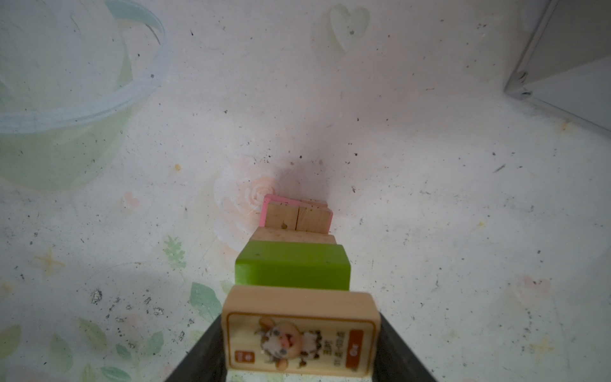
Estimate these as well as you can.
estimated 3D distance, the lime-green block @ (293, 266) to the tan plank @ (299, 337): 1.4 inches
the surface at (181, 356) z-depth: 9.7 inches
more distant: the surface at (450, 291) or the lime-green block @ (293, 266): the surface at (450, 291)
the tan plank @ (299, 337) compared to the surface at (381, 23), nearer: the tan plank @ (299, 337)
the surface at (259, 187) depth (from camera): 8.2 inches
farther item, the surface at (226, 75) vs the surface at (66, 252): the surface at (66, 252)
the surface at (381, 23)–the surface at (226, 75) distance: 5.5 inches
